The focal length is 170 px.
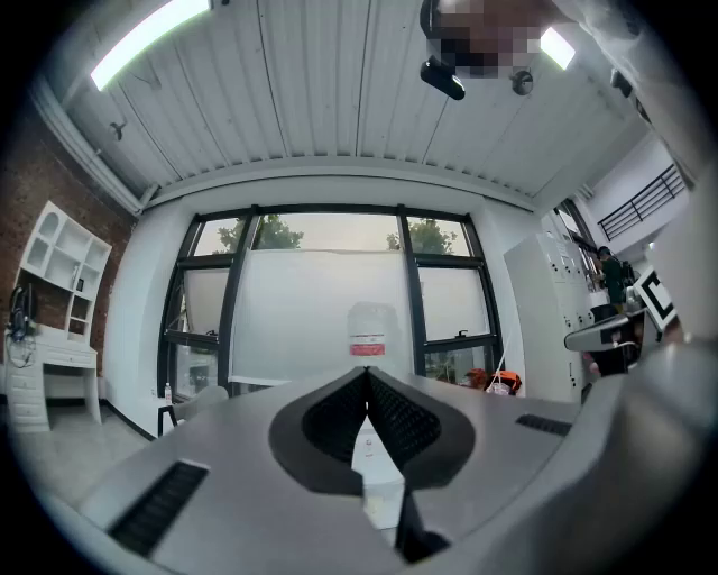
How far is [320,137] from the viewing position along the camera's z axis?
125.5cm

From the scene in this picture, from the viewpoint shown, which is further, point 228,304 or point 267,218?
point 267,218

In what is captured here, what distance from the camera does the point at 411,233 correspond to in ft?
5.79

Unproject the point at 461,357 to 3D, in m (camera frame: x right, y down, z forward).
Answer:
(1.030, 0.741, 1.517)

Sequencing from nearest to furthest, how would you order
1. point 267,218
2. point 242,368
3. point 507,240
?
point 242,368
point 507,240
point 267,218

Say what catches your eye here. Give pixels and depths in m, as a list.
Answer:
- distant bottle (369, 334): 0.780 m

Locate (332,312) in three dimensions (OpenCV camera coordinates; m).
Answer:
(-0.250, 0.229, 1.417)

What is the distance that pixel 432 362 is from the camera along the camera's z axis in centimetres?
144.4

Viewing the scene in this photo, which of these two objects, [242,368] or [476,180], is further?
[476,180]

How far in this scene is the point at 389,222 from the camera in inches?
70.65

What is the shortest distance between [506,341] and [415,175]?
1867 mm

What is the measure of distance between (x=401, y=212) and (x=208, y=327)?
2312 mm

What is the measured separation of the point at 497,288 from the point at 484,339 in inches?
21.20

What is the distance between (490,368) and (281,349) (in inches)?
79.46

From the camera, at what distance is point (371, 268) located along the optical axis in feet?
5.15

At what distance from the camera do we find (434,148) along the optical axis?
134.7 centimetres

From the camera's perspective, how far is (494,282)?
1.49 meters

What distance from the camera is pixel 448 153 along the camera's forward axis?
4.506ft
